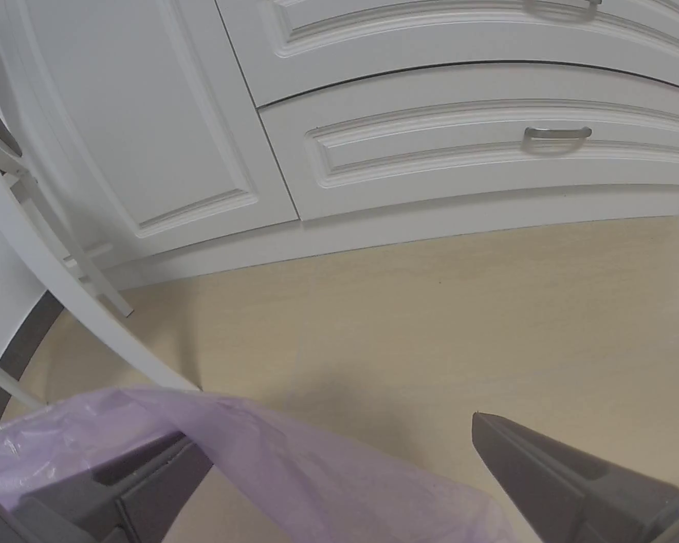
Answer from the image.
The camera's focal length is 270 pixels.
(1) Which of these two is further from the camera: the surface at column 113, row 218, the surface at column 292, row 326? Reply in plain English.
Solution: Of the surface at column 113, row 218 and the surface at column 292, row 326, the more distant from the viewpoint is the surface at column 113, row 218.
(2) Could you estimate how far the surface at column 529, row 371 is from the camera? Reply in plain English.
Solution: The distance from the camera to the surface at column 529, row 371 is 23.6cm.
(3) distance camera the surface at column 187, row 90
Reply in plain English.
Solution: The camera's distance to the surface at column 187, row 90 comes out to 29.4cm.
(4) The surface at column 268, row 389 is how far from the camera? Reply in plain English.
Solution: Along the camera's viewing axis, the surface at column 268, row 389 is 30.6cm out.
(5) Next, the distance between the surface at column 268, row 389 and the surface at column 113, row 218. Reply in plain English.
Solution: The distance of the surface at column 268, row 389 from the surface at column 113, row 218 is about 47.9cm.
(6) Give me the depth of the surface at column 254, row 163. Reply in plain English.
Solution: Relative to the camera, the surface at column 254, row 163 sits at a depth of 36.9cm.
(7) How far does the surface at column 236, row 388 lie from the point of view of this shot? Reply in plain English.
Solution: The camera is separated from the surface at column 236, row 388 by 31.8cm.
